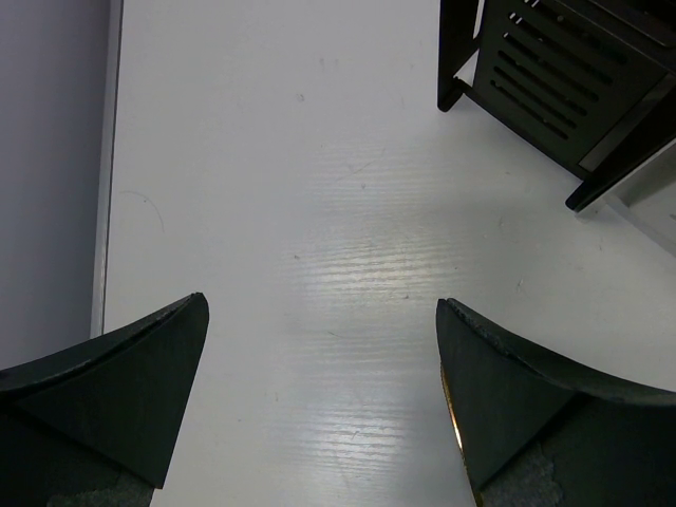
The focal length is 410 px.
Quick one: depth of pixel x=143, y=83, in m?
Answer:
0.336 m from the camera.
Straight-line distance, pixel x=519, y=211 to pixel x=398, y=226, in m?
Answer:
About 0.074 m.
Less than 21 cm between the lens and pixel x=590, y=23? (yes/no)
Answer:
Yes
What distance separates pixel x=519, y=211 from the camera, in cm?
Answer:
It's 25.2 cm away.
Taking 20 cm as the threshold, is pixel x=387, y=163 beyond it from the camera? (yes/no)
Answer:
Yes
